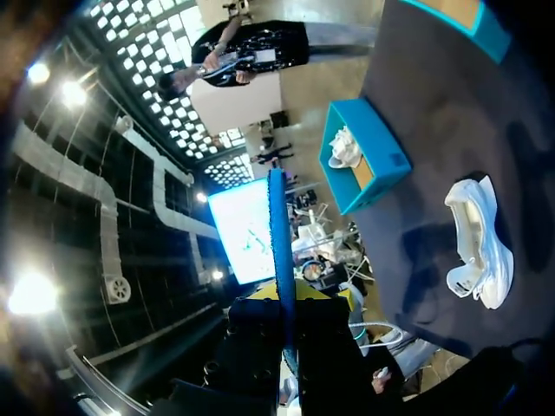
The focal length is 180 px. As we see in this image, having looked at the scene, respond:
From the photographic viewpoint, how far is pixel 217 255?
22.658 ft

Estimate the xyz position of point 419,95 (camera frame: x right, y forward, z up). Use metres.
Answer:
(0.317, 0.292, 0.288)

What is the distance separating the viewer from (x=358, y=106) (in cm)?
49.5

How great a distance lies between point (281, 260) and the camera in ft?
0.280

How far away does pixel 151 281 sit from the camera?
3.971m

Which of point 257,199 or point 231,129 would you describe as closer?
point 257,199

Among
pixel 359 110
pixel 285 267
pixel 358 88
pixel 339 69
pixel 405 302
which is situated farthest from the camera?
pixel 339 69

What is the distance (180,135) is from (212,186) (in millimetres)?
2790

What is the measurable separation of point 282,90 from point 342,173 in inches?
212.35

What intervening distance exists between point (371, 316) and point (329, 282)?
1.537 metres

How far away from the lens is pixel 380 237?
0.750 meters

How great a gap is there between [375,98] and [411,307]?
0.804 metres

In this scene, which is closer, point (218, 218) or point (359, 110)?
point (359, 110)

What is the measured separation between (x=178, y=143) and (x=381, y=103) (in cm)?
780.7

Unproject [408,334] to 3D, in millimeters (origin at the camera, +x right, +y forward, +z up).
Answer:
(762, 794, -786)

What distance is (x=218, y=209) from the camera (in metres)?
1.739

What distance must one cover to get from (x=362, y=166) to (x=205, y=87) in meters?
5.627

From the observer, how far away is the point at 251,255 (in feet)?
6.087

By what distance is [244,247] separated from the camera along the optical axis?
1.835 m

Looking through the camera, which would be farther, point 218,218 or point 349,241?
point 349,241

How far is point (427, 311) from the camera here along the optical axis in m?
0.453

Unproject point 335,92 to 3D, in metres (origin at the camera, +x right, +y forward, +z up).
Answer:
(0.617, 2.037, 1.644)

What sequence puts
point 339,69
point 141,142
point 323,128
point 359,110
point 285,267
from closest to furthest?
point 285,267 → point 359,110 → point 339,69 → point 323,128 → point 141,142
